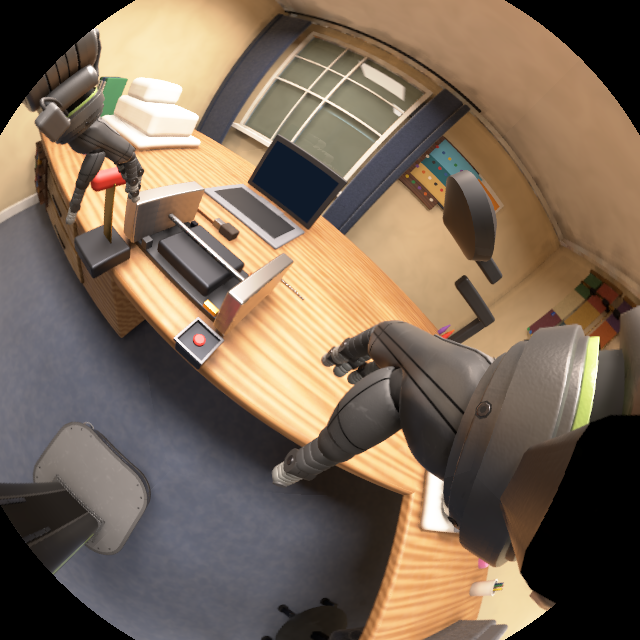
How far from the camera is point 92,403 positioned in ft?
2.006

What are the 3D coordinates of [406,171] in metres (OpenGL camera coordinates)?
(0.868, 1.491, -1.773)

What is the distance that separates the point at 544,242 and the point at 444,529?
2.975 meters

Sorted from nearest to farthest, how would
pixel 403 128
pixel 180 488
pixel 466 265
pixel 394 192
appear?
pixel 180 488
pixel 403 128
pixel 394 192
pixel 466 265

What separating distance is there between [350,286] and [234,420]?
3.076ft

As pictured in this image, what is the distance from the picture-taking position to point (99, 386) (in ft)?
2.228

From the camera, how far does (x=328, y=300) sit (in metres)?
0.824

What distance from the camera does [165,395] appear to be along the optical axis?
91.2 cm

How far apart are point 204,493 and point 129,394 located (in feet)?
2.004

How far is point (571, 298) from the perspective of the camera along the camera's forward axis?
108.8 cm

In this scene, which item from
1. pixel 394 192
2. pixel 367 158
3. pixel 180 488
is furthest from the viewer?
pixel 394 192

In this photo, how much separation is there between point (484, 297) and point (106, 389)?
11.482ft

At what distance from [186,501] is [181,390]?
23.11 inches

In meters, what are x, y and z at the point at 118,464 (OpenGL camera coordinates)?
(-0.731, -0.524, -0.442)

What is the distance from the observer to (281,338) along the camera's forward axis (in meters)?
0.584

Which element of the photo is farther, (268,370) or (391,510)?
(391,510)

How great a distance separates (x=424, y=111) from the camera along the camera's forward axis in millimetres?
1219

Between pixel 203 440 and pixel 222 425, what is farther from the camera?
pixel 222 425

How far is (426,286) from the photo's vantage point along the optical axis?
7.981 feet

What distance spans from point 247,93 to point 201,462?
3.309 m

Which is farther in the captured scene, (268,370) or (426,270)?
(426,270)

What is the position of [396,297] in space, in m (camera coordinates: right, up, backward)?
(0.471, 0.138, -1.310)

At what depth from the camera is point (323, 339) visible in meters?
0.683
